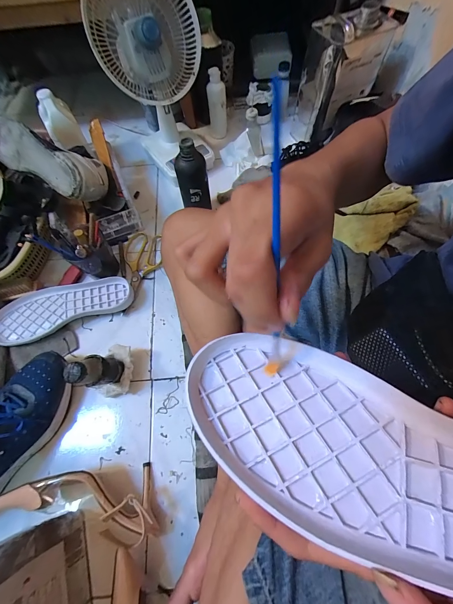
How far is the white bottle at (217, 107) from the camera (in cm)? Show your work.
Edges: (213, 67), (221, 139)
Physical size ≈ 19.3 cm
Size in pixels = √((221 - 213)² + (139 - 67)²) = 72 px
Focal length ≈ 260 px
Distance from the camera = focal length × physical size / size in pixels = 260 × 19.3 / 72 = 69.7 cm
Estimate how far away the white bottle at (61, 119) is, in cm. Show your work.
Edges: (43, 88), (72, 148)
Physical size ≈ 15.4 cm
Size in pixels = √((72 - 43)² + (148 - 88)²) = 67 px
Distance from the camera = focal length × physical size / size in pixels = 260 × 15.4 / 67 = 59.8 cm
